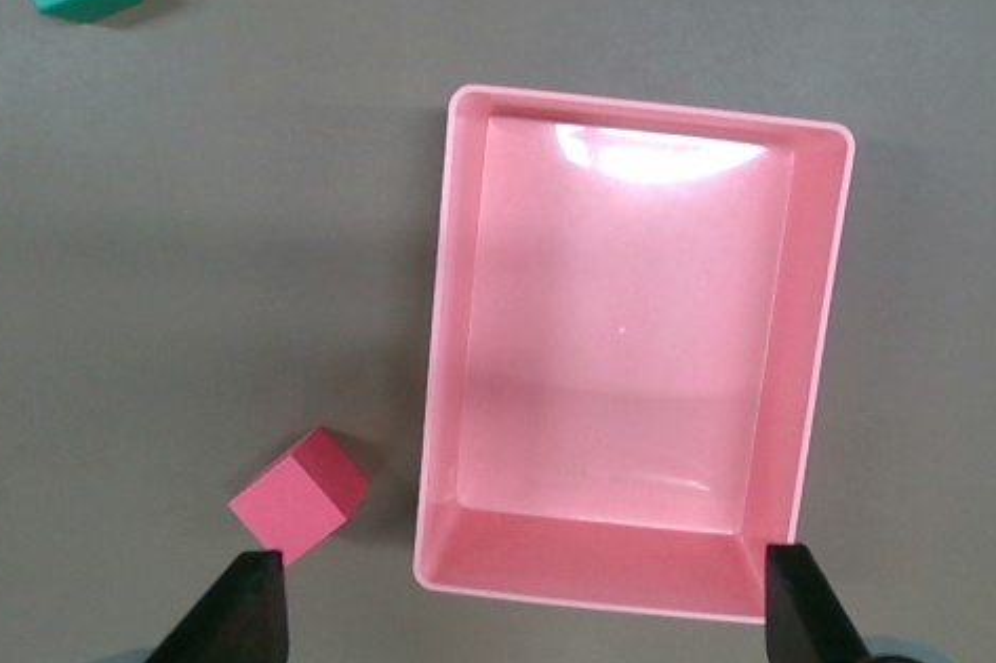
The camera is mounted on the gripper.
[request] The pink box at (639, 251) on the left side of the tool? Answer yes or no.
[reply] No.
[request] What advance is still needed to bring the fingertips level with the pink box at (639, 251)?
[reply] 42.7 centimetres.
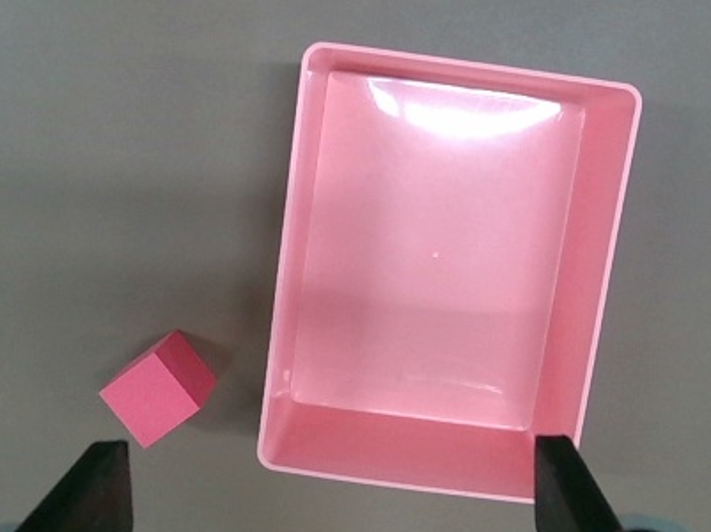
[request] The pink box at (164, 387) on the left side of the tool? Answer yes or no.
[reply] Yes.
[request] What advance is still needed to bring the fingertips level with the pink box at (164, 387)?
[reply] 37.8 centimetres.
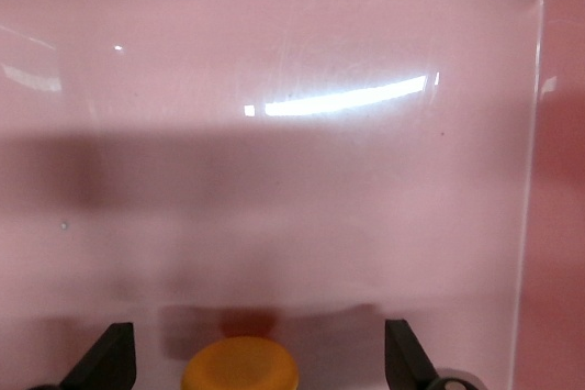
[request] The pink box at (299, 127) on the left side of the tool? Answer yes or no.
[reply] No.
